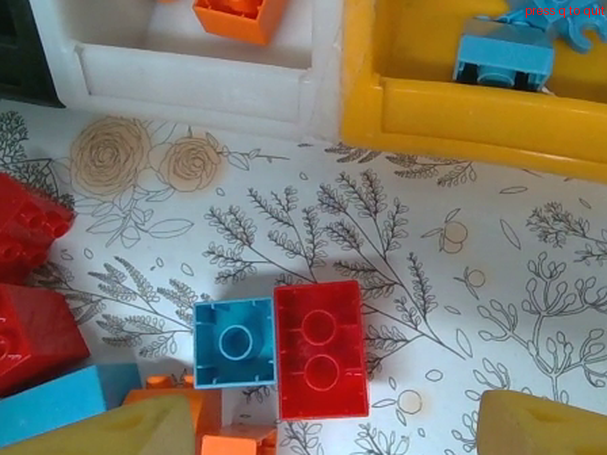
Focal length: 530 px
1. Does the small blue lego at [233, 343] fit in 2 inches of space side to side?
yes
